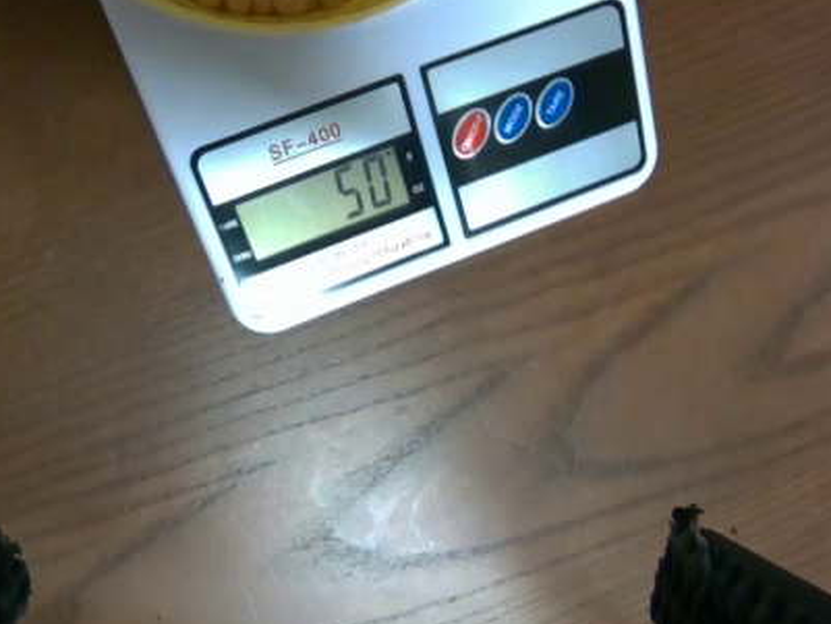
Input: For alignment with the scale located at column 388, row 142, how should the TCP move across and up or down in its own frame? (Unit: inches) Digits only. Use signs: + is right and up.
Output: [0.5, 1.3]
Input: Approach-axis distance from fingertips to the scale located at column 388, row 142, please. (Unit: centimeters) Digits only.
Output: 13.8
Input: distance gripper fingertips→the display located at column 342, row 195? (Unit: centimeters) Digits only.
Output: 13.5
